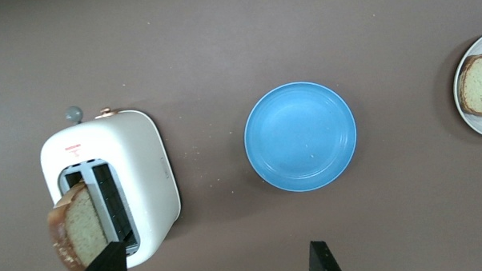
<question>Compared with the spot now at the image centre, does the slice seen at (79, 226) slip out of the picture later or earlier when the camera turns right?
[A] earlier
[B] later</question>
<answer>A</answer>
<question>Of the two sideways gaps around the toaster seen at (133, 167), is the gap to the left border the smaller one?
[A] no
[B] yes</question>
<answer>B</answer>
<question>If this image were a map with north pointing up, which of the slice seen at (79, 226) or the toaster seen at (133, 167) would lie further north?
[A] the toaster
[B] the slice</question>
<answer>A</answer>
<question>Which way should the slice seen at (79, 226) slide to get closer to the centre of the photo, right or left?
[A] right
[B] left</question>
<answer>A</answer>
